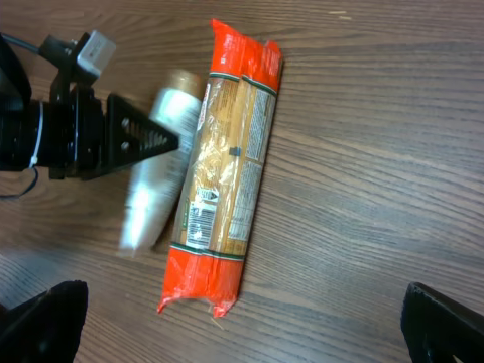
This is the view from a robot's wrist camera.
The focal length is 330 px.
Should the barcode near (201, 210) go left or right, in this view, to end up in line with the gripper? right
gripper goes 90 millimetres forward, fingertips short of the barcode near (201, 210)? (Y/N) Y
